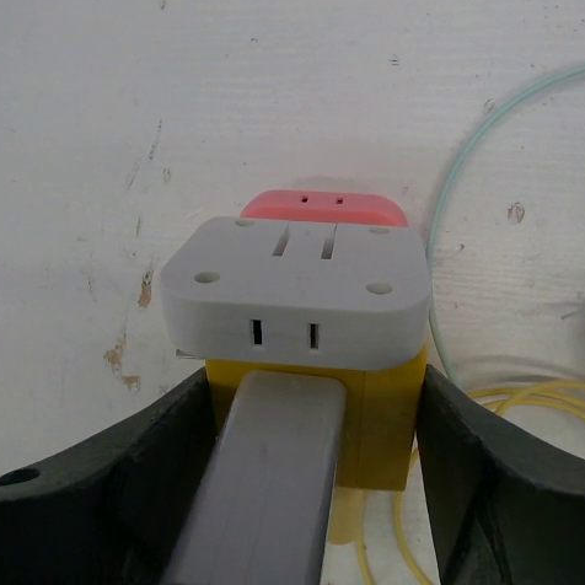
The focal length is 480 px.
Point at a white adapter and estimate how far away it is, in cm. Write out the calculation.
Position in the image: (322, 295)
Edge pixels: (161, 286), (429, 301)
Span in the image = sqrt((429 - 161)**2 + (301 - 286)**2) = 268 px
Physical span ~ 6.1 cm
Depth = focal length * physical span / span in the image = 480 * 6.1 / 268 = 10.9 cm
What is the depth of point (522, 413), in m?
0.20
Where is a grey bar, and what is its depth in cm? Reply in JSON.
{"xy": [255, 530], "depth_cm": 9.0}
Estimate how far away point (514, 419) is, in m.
0.20
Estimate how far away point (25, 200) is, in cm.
21.6
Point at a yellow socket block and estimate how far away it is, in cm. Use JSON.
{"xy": [382, 397], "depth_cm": 12.8}
